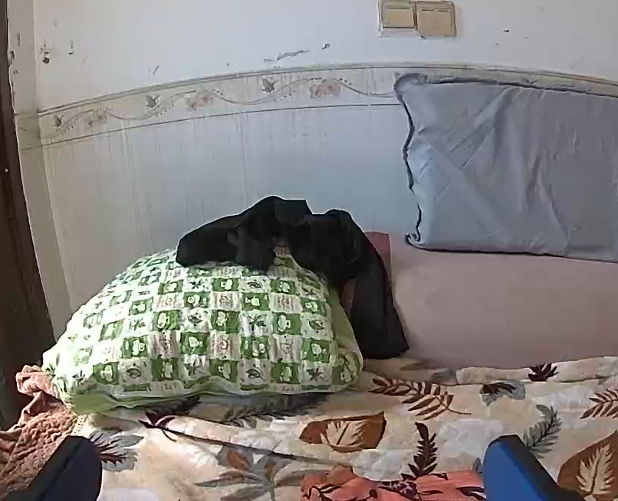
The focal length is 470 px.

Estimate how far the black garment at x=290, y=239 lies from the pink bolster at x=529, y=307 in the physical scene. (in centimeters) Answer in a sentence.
distance from the pink bolster at x=529, y=307 to the black garment at x=290, y=239 is roughly 47.1 cm

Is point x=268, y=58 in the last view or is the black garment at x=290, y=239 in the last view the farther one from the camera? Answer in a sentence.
In terms of distance to the camera, between point x=268, y=58 in the last view and the black garment at x=290, y=239 in the last view the larger belongs to point x=268, y=58 in the last view.

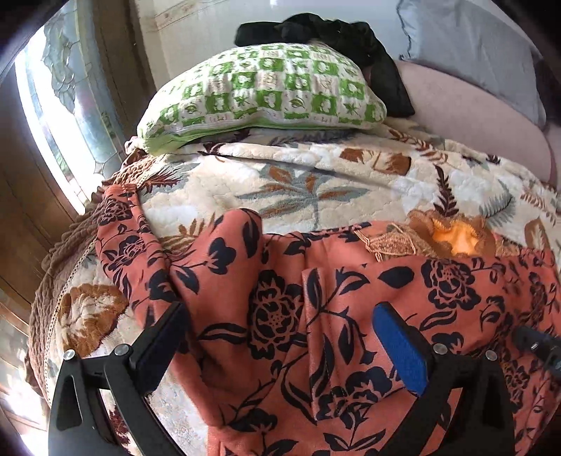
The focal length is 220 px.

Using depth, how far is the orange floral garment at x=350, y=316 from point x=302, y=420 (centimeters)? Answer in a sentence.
The actual distance between the orange floral garment at x=350, y=316 and point x=302, y=420 is close to 8.1 cm.

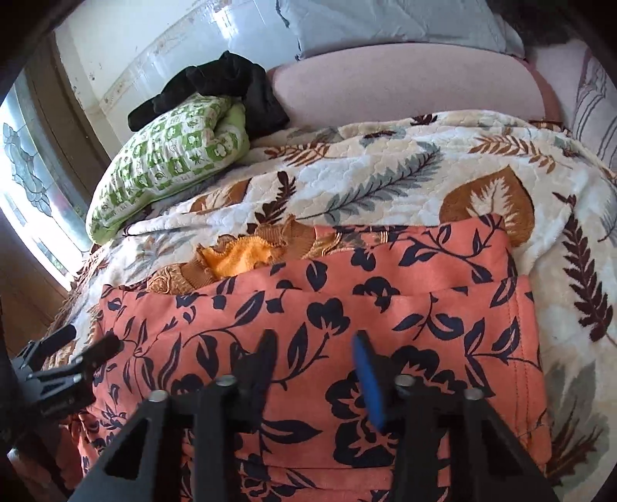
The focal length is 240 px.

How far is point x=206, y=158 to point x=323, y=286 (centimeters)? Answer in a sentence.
The actual distance between point x=206, y=158 and point x=323, y=286 is close to 35.8 cm.

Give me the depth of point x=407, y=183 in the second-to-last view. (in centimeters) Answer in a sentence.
The depth of point x=407, y=183 in the second-to-last view is 26.3 cm.

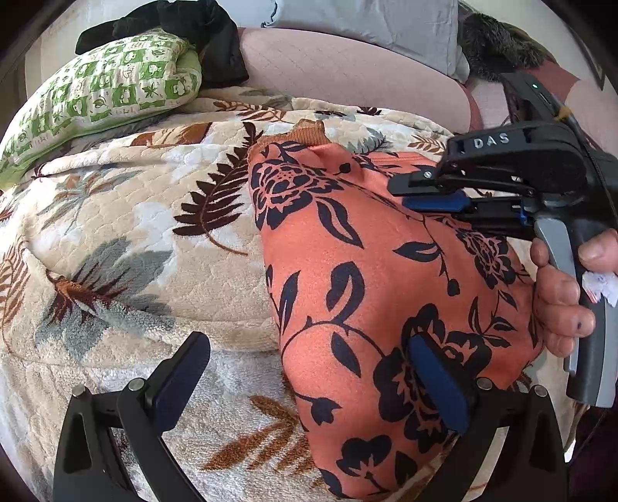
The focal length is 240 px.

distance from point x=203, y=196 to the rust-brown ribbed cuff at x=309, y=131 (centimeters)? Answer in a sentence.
The actual distance between point x=203, y=196 and the rust-brown ribbed cuff at x=309, y=131 is close to 11.9 cm.

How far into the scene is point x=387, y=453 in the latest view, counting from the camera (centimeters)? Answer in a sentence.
Point x=387, y=453 in the latest view sits 6.8 cm from the camera.

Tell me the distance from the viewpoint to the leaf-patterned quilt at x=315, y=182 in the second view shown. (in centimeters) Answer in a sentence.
The leaf-patterned quilt at x=315, y=182 in the second view shown sits 29.1 cm from the camera.

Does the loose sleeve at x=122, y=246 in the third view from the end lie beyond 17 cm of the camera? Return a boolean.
True

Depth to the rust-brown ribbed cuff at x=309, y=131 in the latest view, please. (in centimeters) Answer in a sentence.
The depth of the rust-brown ribbed cuff at x=309, y=131 in the latest view is 19.1 cm.

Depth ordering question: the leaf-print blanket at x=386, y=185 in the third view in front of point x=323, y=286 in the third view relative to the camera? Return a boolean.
False

